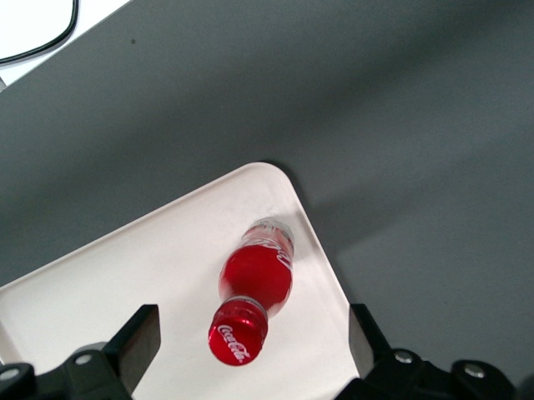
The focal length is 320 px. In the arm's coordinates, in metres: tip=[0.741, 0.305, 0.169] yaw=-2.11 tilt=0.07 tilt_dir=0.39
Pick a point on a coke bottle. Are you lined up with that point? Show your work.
Coke bottle: pixel (257, 287)
Going straight down, the gripper lands at: (252, 306)
Error right in the image ≈ 0.000 m
Error up in the image ≈ -0.004 m
Image right, in the arm's axes = (cos(yaw), sin(yaw)) = (cos(-2.11), sin(-2.11)) = (-0.513, -0.858)
Image up, in the arm's axes = (-sin(yaw), cos(yaw)) = (0.858, -0.513)
Move = error right * image right + error up * image up = 0.000 * (-0.513, -0.858) + (-0.004) * (0.858, -0.513) = (-0.003, 0.002) m
New position = tip + move = (0.741, 0.305) + (-0.003, 0.002) = (0.738, 0.307) m
Distance to move = sqrt((-0.003)^2 + 0.002^2) = 0.004 m
Lined up (within 0.02 m)? 0.004 < 0.02, so yes
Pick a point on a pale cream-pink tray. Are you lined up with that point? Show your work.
Pale cream-pink tray: pixel (125, 283)
Going straight down, the gripper lands at: (252, 306)
Error right in the image ≈ -0.157 m
Error up in the image ≈ -0.050 m (measured in the arm's xy plane; from this camera angle, the point appears above the landing spot)
Image right, in the arm's axes = (cos(yaw), sin(yaw)) = (cos(-2.11), sin(-2.11)) = (-0.513, -0.858)
Image up, in the arm's axes = (-sin(yaw), cos(yaw)) = (0.858, -0.513)
Move = error right * image right + error up * image up = -0.157 * (-0.513, -0.858) + (-0.050) * (0.858, -0.513) = (0.038, 0.160) m
New position = tip + move = (0.741, 0.305) + (0.038, 0.160) = (0.779, 0.465) m
Distance to move = sqrt(0.038^2 + 0.160^2) = 0.164 m
Lined up (within 0.02 m)? 0.164 >= 0.02, so no
